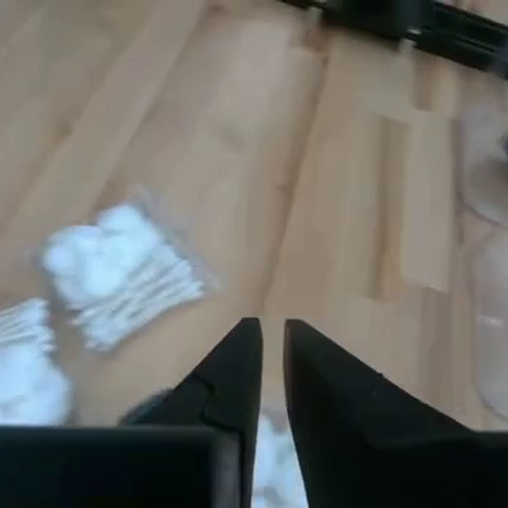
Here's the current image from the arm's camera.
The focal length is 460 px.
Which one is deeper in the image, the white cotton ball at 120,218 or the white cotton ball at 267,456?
The white cotton ball at 120,218.
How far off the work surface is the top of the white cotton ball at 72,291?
2.2 centimetres.
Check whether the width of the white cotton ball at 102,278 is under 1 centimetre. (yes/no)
No.
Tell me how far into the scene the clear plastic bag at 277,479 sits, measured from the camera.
24.0 centimetres.
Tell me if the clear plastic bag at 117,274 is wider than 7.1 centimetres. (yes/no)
Yes.
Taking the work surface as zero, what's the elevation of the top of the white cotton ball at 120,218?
2.1 centimetres.
